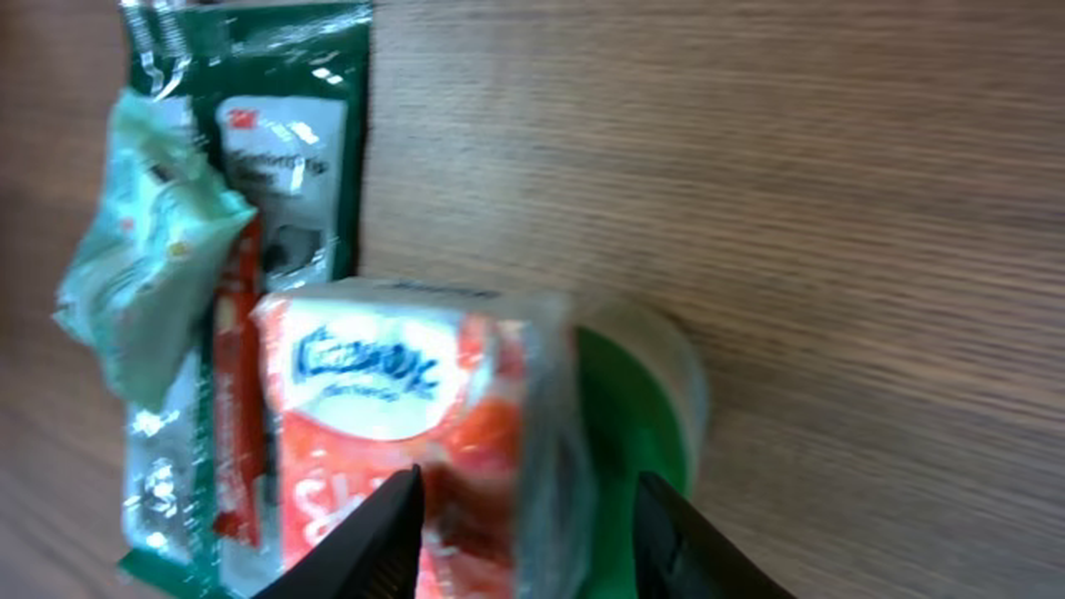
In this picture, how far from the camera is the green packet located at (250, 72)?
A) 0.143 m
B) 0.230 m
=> B
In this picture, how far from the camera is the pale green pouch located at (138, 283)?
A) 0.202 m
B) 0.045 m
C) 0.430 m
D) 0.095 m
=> A
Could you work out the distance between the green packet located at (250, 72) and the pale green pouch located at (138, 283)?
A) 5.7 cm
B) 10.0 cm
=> B
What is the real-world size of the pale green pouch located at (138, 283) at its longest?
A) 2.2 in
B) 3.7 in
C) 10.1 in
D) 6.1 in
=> B
